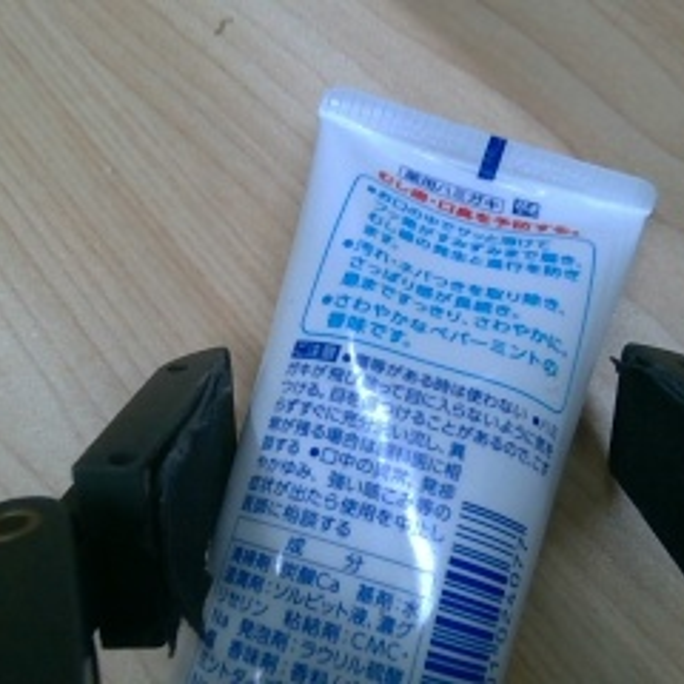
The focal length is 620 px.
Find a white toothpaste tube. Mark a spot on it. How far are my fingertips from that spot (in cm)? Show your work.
Where the fingertips would meet: pixel (420, 389), depth ≈ 11.2 cm
White toothpaste tube: pixel (468, 243), depth ≈ 9.8 cm
Ahead = object depth − fingertip depth = 9.8 − 11.2 = -1.4 cm
Right of the fingertips ≈ 0.7 cm
Down from the fingertips ≈ -2.4 cm
Total distance = √(ahead² + right² + down²) = √((-1.4)² + 0.7² + (-2.4)²) = 2.9 cm
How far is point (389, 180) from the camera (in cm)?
10.2
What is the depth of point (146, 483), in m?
0.062
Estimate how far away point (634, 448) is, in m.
0.086
